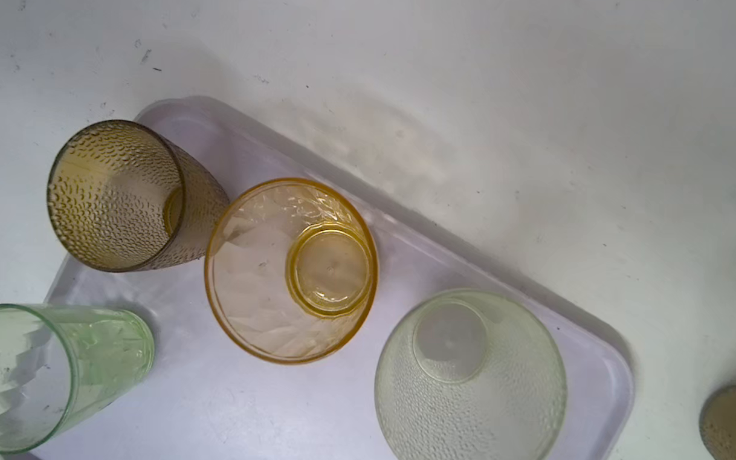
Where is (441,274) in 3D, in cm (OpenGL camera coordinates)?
(5.2, -2.9, -27.5)

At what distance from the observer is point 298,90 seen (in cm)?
30.3

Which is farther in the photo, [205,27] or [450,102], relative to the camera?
[205,27]

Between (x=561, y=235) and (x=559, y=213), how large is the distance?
0.014 m

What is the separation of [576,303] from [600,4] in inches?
7.58

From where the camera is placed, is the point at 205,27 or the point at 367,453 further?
the point at 205,27

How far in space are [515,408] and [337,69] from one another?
238mm

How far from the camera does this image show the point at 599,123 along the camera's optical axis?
271mm

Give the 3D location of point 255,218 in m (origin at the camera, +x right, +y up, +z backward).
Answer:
(-0.058, 0.005, -0.226)

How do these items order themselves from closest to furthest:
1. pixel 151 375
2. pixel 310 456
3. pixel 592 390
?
pixel 592 390
pixel 310 456
pixel 151 375

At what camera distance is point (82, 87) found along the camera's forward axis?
1.071 feet

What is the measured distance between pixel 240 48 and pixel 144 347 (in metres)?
0.205

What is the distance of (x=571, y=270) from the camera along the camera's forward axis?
0.265 m

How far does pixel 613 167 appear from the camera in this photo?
267 millimetres

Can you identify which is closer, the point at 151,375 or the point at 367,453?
the point at 367,453

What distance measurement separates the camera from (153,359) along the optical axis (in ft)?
0.983

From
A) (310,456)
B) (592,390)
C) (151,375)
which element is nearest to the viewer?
(592,390)

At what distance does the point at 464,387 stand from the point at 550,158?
177 millimetres

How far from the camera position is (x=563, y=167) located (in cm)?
27.2

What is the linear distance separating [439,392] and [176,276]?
0.217 metres

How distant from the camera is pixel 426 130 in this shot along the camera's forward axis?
288 mm

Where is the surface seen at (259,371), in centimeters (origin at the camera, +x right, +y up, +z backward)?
(-7.4, -9.4, -28.8)

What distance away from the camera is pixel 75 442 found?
0.303 metres
